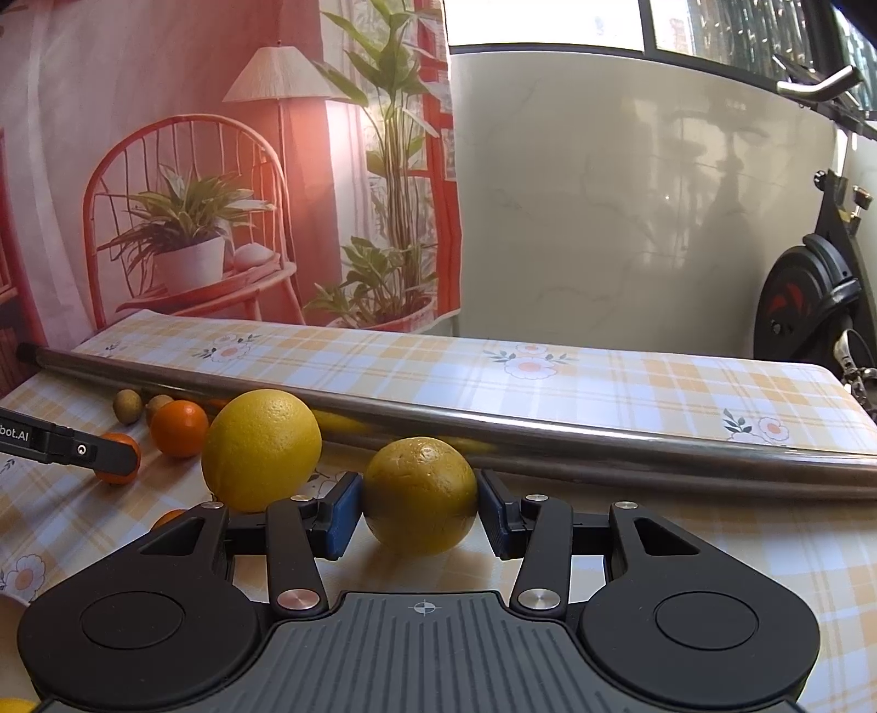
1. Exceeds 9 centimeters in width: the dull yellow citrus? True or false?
False.
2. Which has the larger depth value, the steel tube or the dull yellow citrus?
steel tube
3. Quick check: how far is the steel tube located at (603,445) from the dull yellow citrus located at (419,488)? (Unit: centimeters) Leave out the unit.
9.9
